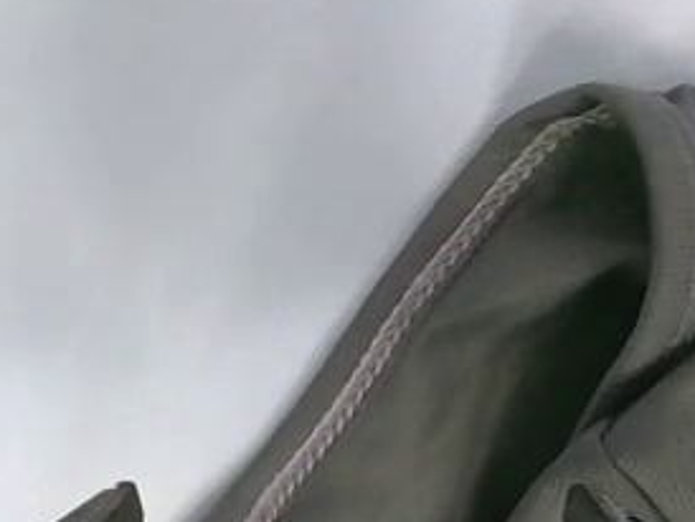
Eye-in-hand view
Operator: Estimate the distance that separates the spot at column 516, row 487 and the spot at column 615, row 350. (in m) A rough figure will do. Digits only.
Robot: 0.03
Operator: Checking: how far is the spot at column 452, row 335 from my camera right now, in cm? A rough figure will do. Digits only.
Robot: 17
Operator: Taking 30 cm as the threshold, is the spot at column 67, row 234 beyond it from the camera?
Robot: No
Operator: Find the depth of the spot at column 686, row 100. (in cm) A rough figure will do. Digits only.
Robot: 16
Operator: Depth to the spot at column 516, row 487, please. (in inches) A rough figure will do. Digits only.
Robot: 7
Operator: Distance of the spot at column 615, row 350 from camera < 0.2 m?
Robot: Yes
